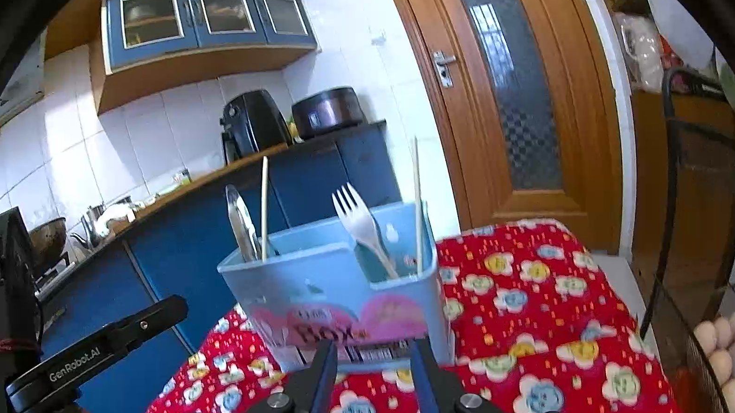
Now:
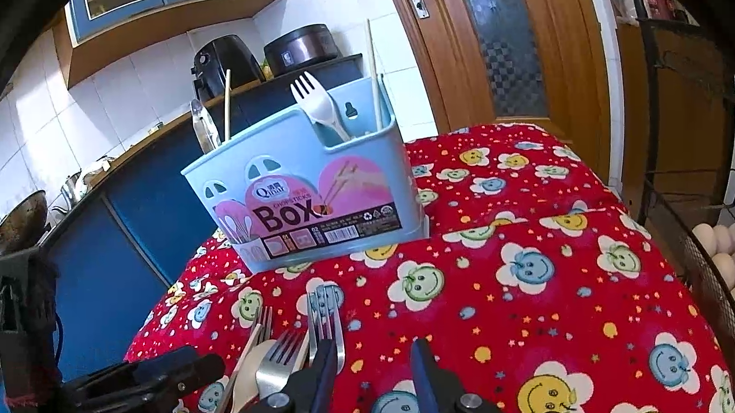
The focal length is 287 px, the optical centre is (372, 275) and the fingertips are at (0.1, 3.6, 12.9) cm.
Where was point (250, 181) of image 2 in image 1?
[291, 299]
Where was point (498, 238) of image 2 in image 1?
[518, 371]
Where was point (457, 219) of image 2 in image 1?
[481, 339]
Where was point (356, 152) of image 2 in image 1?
[399, 291]
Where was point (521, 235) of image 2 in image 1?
[538, 368]
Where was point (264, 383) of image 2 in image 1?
out of view
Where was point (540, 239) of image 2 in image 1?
[555, 373]
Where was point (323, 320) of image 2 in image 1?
out of view
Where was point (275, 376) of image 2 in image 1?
out of view
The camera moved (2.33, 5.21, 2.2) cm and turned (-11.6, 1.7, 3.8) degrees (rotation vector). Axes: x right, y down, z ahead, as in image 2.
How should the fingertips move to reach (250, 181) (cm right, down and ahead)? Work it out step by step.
Match in image 1: (291, 299)
Lens distortion: too large to triangulate
Estimated depth ≈ 19.9 cm
Right of the camera ≈ -9.5 cm
Down from the camera ≈ -7.3 cm
Offset = (right, down, depth) - fingertips = (-9.5, -7.3, 19.9) - (0.1, 3.6, 12.9) = (-9.6, -10.9, 7.0) cm
Would closing now pinch that exact spot? no
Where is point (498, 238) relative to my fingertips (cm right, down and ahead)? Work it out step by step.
Match in image 1: (518, 371)
Lens distortion: too large to triangulate
Estimated depth ≈ 18.4 cm
Right of the camera ≈ 8.8 cm
Down from the camera ≈ -2.5 cm
Offset = (right, down, depth) - fingertips = (8.8, -2.5, 18.4) - (0.1, 3.6, 12.9) = (8.7, -6.1, 5.5) cm
Would closing now pinch that exact spot? no
